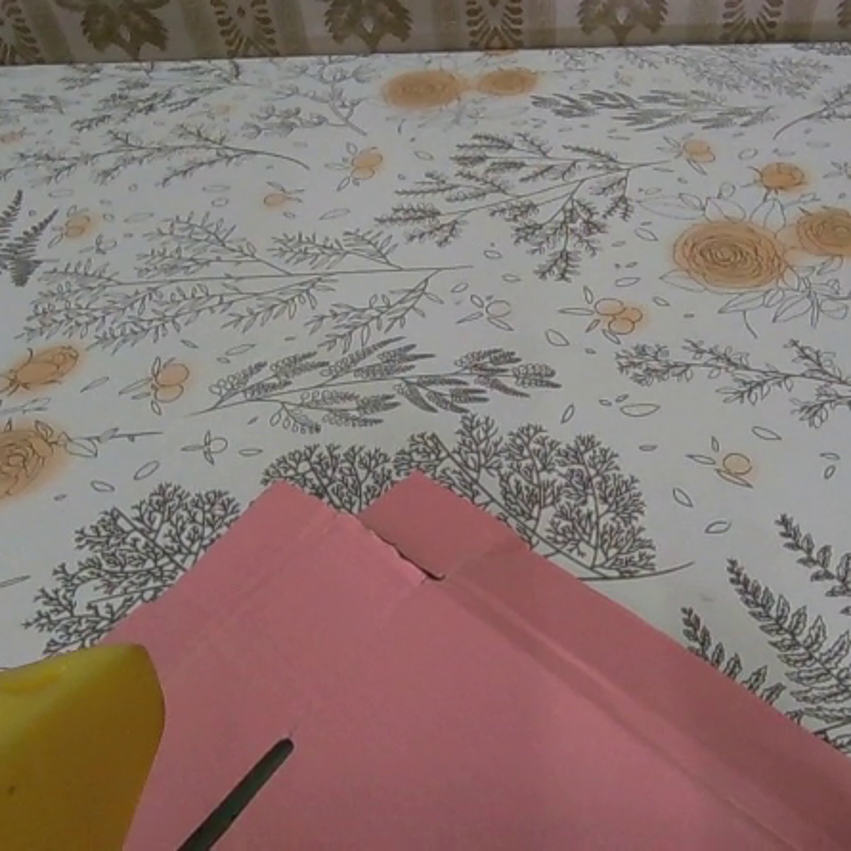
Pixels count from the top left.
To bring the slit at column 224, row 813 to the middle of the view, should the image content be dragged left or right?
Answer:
right
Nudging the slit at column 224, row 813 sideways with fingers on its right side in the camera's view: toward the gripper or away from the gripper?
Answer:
away from the gripper
